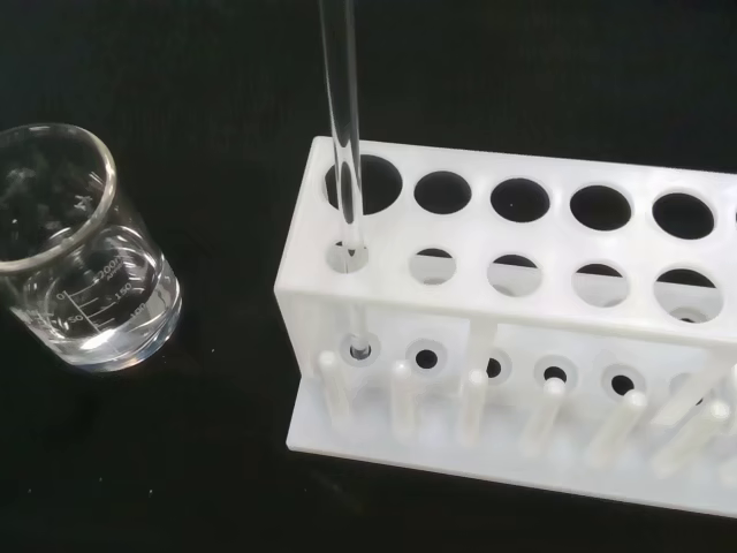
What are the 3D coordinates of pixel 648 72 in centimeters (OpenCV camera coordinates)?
(15.9, -11.8, 40.8)

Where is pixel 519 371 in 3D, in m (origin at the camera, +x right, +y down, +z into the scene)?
(0.065, 0.042, 0.312)

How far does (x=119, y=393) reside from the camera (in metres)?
0.32

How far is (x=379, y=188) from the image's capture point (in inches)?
10.54

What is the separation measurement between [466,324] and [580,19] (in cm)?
22.5

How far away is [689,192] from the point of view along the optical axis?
0.26 m

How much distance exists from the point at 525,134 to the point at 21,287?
262 millimetres

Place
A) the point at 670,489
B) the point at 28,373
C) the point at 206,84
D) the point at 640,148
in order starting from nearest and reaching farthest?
the point at 670,489, the point at 28,373, the point at 640,148, the point at 206,84

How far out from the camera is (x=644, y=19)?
1.413 feet

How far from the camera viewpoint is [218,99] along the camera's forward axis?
1.348 ft

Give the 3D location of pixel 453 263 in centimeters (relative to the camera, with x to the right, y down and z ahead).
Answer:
(4.0, -0.7, 34.3)

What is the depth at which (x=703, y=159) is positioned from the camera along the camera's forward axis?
374 mm

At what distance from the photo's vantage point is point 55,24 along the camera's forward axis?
0.45 meters

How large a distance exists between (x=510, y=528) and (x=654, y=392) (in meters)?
0.09

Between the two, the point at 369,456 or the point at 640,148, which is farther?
the point at 640,148

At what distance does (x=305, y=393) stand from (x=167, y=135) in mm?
179

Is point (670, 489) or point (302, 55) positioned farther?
point (302, 55)

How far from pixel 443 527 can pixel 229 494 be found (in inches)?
3.52

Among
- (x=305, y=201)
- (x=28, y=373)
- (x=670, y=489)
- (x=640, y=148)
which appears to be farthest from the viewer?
(x=640, y=148)

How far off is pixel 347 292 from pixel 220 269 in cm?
13.2

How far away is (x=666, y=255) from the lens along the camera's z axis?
241 mm

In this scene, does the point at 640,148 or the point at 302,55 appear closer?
the point at 640,148

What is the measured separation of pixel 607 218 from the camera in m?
0.35
